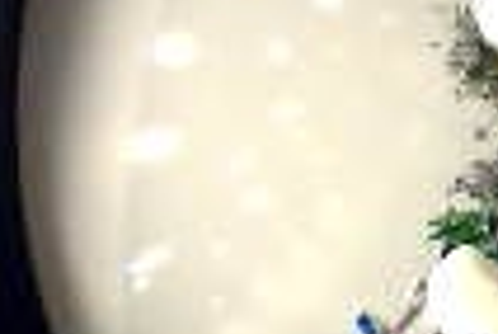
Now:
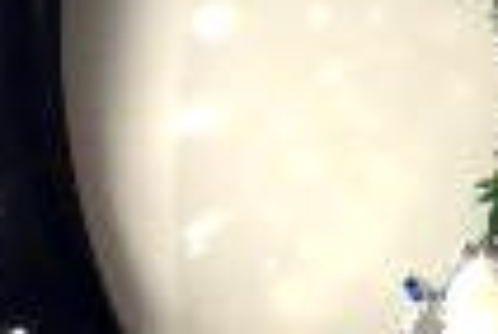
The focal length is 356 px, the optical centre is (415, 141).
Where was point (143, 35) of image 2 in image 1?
[102, 58]
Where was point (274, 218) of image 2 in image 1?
[226, 254]
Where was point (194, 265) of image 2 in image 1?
[143, 299]
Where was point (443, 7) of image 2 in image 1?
[402, 50]
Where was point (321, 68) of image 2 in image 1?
[280, 104]
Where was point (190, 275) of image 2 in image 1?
[138, 309]
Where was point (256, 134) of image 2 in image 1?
[210, 167]
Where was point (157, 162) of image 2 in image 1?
[107, 190]
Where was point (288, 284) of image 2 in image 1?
[238, 322]
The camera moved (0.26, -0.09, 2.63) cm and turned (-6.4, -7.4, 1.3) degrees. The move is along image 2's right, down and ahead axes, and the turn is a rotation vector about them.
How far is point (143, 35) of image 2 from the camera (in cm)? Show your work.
In image 1: (102, 58)
Lens distortion: too large to triangulate
Depth by eye ≈ 145.8 cm
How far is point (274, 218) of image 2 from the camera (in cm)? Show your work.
In image 1: (226, 254)
Lens distortion: too large to triangulate
Depth by eye ≈ 129.2 cm
